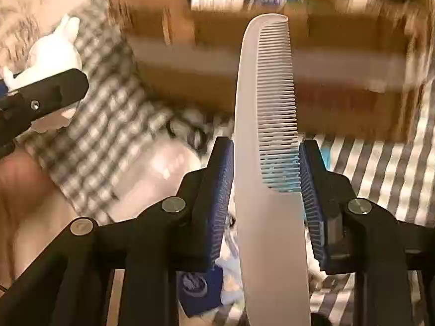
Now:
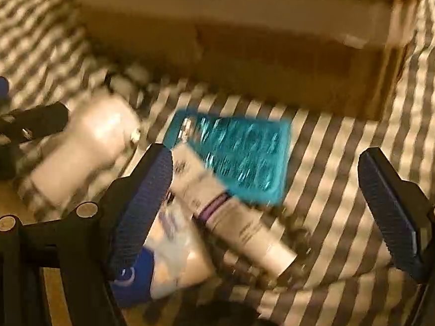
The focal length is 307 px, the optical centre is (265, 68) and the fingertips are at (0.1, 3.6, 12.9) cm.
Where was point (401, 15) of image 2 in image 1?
[415, 63]
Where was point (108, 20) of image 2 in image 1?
[163, 73]
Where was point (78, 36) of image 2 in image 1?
[132, 85]
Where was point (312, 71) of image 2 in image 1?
[345, 109]
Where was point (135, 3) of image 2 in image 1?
[190, 64]
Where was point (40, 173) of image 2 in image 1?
[114, 208]
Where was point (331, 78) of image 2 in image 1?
[361, 113]
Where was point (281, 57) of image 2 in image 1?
[319, 100]
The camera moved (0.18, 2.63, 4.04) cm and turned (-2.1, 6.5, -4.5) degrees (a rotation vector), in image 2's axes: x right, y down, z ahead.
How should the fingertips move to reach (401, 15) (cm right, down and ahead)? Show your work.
Same point in image 1: (415, 63)
Lens distortion: too large to triangulate
Depth ≈ 16.3 cm
Right of the camera ≈ 7.9 cm
Down from the camera ≈ -3.0 cm
From the fingertips = (right, down, depth) - fingertips = (7.9, -3.0, 16.3) - (0.1, 3.6, 12.9) = (7.8, -6.6, 3.4) cm
Between the fingers? no
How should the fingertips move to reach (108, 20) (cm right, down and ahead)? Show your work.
Same point in image 1: (163, 73)
Lens distortion: too large to triangulate
Depth ≈ 23.1 cm
Right of the camera ≈ -13.2 cm
Down from the camera ≈ -4.0 cm
From the fingertips = (right, down, depth) - fingertips = (-13.2, -4.0, 23.1) - (0.1, 3.6, 12.9) = (-13.3, -7.6, 10.2) cm
Between the fingers? no
